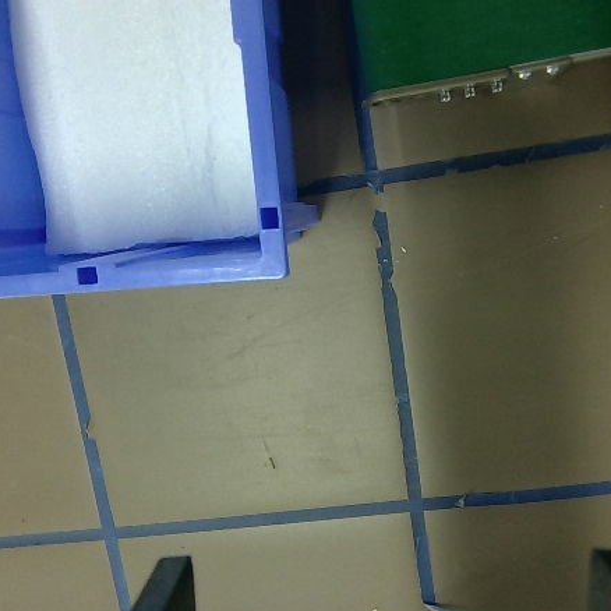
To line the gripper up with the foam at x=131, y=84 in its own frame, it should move 0.140 m left and 0.185 m up.
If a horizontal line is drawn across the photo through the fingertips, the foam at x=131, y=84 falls above it.
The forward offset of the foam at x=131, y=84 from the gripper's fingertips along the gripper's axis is 0.260 m.
